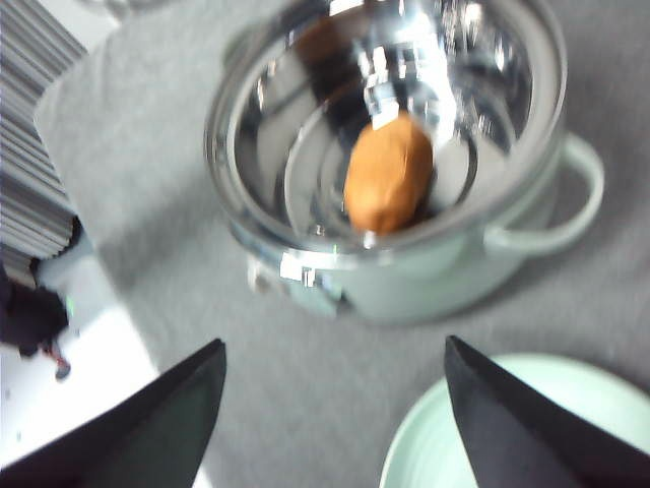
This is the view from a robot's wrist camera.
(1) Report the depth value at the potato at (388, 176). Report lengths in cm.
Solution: about 31.2 centimetres
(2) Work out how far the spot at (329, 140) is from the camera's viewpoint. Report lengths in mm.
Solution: about 422 millimetres
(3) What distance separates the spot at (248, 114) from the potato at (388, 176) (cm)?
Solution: about 13.2 centimetres
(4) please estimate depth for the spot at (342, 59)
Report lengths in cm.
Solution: about 39.2 centimetres
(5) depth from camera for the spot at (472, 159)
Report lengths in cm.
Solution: about 37.0 centimetres
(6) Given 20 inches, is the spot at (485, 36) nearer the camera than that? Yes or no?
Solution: yes
